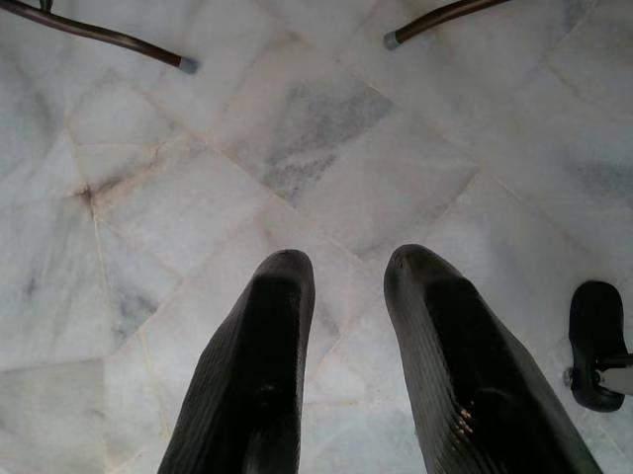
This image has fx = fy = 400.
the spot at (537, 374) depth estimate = 6.9 centimeters.
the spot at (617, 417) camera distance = 61.1 centimeters.
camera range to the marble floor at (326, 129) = 70.4 centimeters.
